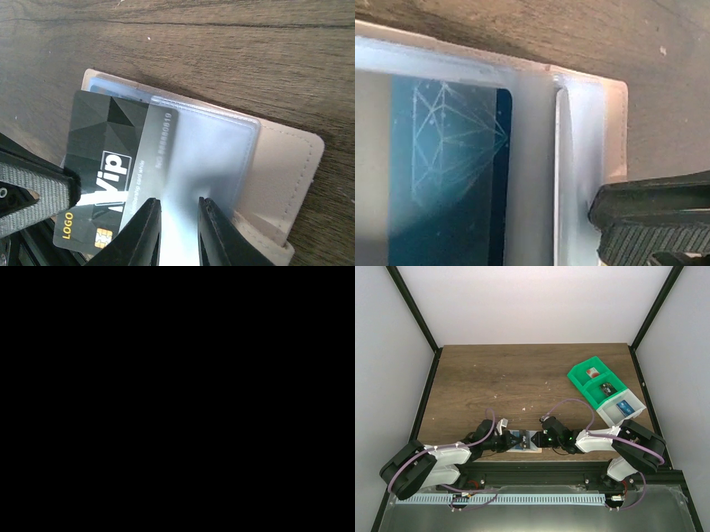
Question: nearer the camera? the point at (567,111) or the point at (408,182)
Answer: the point at (408,182)

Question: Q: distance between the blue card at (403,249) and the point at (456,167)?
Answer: That's roughly 2.1 centimetres.

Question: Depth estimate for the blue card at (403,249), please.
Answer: Depth: 8.7 centimetres.

